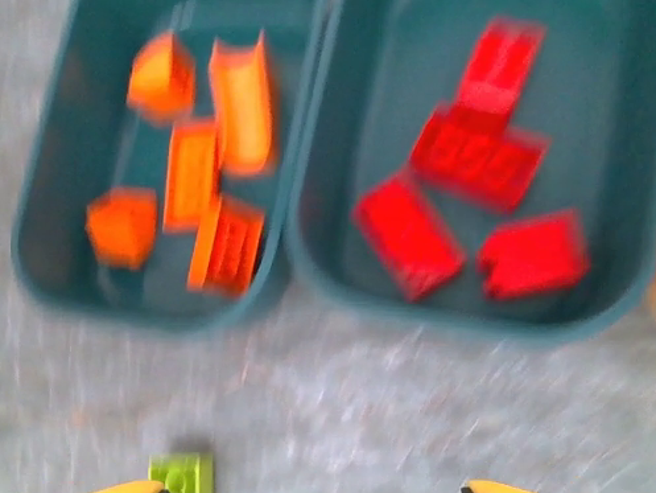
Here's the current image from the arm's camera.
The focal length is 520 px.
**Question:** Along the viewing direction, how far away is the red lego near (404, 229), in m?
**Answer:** Looks like 0.283 m.

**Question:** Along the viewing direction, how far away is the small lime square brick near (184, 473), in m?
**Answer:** Looks like 0.295 m.

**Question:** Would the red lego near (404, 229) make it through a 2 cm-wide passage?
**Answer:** No.

